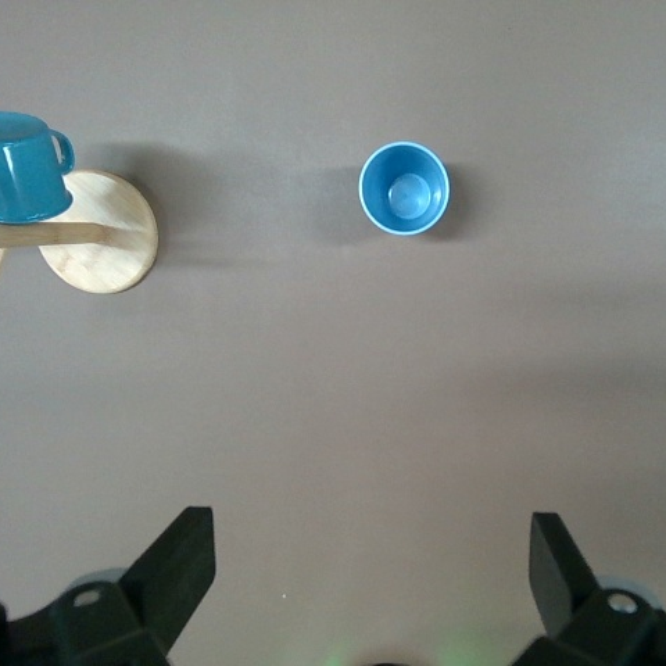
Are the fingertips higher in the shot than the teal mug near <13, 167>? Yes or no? no
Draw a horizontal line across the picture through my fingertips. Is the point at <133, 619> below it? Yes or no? yes
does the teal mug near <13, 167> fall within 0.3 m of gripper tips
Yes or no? no
